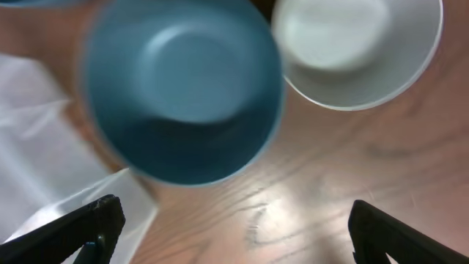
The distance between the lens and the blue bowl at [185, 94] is 252 millimetres.
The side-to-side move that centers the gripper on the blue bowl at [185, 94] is 51 millimetres to the left.
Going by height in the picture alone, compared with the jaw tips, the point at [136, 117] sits higher.
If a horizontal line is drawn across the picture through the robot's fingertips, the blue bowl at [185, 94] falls above it.
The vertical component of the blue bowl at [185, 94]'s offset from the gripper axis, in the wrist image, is 1 millimetre up.
